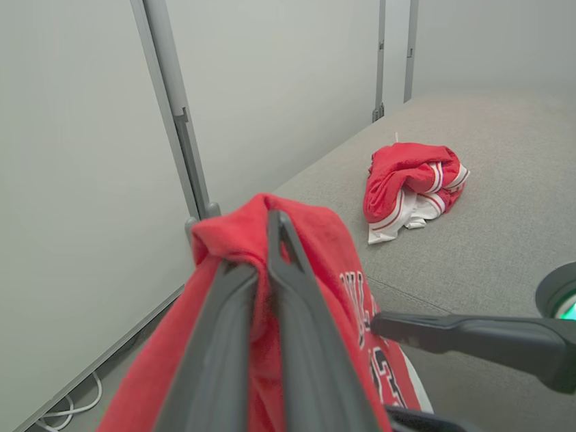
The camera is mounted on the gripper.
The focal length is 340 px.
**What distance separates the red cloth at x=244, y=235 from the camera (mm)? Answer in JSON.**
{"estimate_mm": 86}

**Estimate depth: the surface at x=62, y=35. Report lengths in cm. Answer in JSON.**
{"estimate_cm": 50.1}

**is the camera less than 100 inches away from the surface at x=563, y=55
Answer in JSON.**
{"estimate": true}

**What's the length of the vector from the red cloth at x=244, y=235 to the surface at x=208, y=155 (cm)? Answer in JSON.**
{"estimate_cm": 78.7}

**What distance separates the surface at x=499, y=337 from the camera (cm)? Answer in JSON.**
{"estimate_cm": 13.1}

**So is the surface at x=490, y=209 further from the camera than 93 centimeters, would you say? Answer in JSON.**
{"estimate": false}

